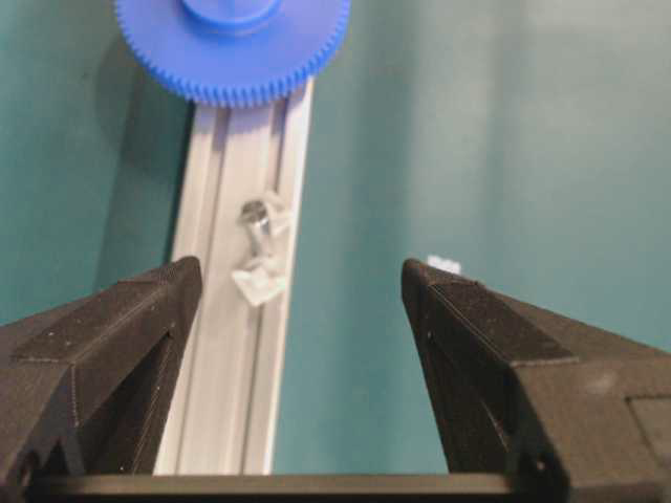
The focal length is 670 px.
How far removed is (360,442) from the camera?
0.31m

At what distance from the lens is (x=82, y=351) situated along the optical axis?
0.10m

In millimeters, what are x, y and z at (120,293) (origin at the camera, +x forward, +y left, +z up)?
(129, 39, -9)

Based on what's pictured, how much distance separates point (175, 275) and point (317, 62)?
19.3 centimetres

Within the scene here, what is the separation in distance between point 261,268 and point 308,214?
50 millimetres

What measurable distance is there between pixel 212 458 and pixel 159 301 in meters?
0.18

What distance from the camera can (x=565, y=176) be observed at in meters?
0.35

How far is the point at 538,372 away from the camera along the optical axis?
0.09m

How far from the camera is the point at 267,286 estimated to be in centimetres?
30.1

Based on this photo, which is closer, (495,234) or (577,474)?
(577,474)

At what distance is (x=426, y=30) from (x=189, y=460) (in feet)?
0.82

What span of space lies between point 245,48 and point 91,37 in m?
0.10

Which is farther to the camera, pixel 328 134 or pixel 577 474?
pixel 328 134

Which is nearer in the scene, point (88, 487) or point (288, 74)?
point (88, 487)

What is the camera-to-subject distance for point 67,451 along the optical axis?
0.305ft

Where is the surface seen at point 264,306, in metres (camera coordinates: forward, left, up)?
(0.306, 0.027, -0.027)

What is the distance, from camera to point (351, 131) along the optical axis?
0.35 metres

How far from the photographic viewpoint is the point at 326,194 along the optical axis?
0.34 m

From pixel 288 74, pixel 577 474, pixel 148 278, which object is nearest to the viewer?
pixel 577 474

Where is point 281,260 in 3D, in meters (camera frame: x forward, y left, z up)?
(0.308, 0.019, -0.006)

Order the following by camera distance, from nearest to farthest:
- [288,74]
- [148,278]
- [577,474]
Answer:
[577,474] < [148,278] < [288,74]

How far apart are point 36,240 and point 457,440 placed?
267mm

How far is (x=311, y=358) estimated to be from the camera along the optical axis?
31.8 centimetres
